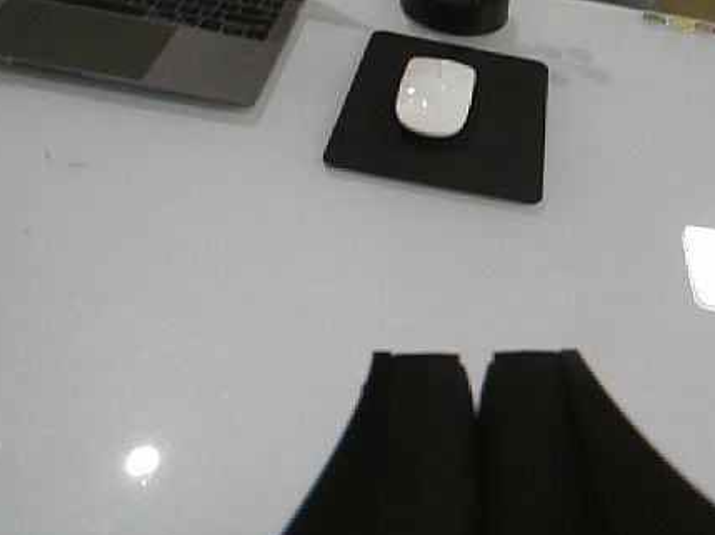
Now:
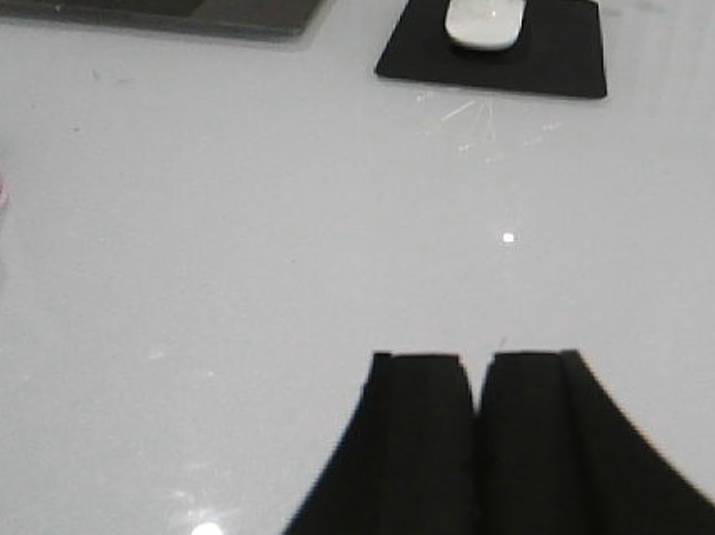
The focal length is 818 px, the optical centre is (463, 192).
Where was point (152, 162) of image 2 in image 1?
[101, 277]
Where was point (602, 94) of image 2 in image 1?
[537, 198]
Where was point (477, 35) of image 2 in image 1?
[426, 121]
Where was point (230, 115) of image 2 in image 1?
[179, 214]
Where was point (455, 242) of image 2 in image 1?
hidden
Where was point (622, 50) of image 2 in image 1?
[564, 136]
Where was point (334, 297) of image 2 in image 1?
[267, 458]
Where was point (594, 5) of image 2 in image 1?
[544, 71]
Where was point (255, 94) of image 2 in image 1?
[205, 185]
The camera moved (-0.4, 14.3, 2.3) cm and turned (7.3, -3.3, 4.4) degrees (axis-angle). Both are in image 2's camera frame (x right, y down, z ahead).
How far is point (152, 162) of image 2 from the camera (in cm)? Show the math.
Match in image 1: (101, 277)
Lens distortion: small
Corrected for the turn = (101, 277) rotated by (-7.3, 3.3, -4.4) degrees = (160, 407)
Shift in y = 407 - 162 = 245 px
Pixels from centre = 407 - 192 = 215 px
Depth = (focal length × move down - pixels from centre × move ahead) / shift = (818 × 14.3 - 215 × 2.3) / 245 = (11697.4 - 494.5) / 245 = 11202.9 / 245 = 45.7 cm
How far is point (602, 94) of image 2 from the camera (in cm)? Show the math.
Match in image 1: (537, 198)
Lens distortion: small
Corrected for the turn = (537, 198) rotated by (-7.3, 3.3, -4.4) degrees = (590, 296)
Shift in y = 296 - 94 = 202 px
Pixels from centre = 296 - 192 = 104 px
Depth = (focal length × move down - pixels from centre × move ahead) / shift = (818 × 14.3 - 104 × 2.3) / 202 = (11697.4 - 239.2) / 202 = 11458.2 / 202 = 56.7 cm
